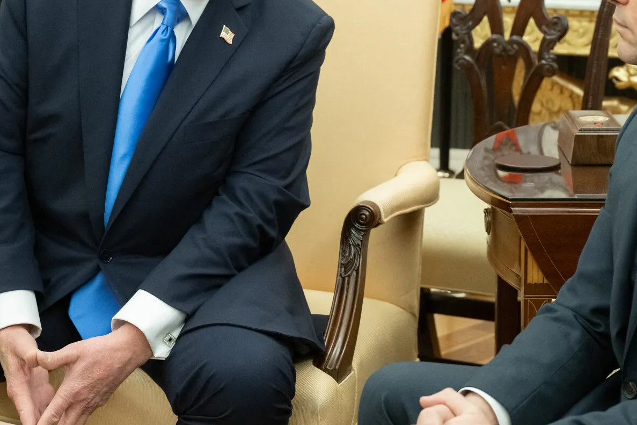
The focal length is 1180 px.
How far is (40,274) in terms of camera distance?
204 cm

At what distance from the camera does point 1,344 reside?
1.92 meters

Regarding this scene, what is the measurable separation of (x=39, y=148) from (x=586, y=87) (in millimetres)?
1374

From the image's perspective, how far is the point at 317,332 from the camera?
2012mm

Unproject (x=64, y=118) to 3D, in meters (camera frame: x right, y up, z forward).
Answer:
(-0.43, 0.16, 2.03)

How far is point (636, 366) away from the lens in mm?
1486

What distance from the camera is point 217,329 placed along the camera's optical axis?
1.88 meters

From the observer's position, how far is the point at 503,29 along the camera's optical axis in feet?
9.51

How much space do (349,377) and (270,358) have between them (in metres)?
0.19

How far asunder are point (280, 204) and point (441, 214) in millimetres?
791

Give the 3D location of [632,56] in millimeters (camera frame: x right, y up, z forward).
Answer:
(400, 198, 1471)

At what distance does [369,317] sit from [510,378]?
66cm

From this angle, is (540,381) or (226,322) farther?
(226,322)

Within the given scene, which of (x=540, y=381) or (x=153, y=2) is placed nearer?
(x=540, y=381)

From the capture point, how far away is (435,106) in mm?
4436

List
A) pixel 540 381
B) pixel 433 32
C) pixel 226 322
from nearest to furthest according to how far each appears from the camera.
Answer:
pixel 540 381
pixel 226 322
pixel 433 32

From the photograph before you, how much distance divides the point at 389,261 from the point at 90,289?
58 centimetres

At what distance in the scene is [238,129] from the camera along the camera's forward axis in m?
2.02

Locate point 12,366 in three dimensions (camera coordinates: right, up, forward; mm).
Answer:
(-482, -241, 1905)

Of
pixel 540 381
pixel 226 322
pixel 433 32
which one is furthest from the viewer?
pixel 433 32

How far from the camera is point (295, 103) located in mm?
2039

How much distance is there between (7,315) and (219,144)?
438 millimetres
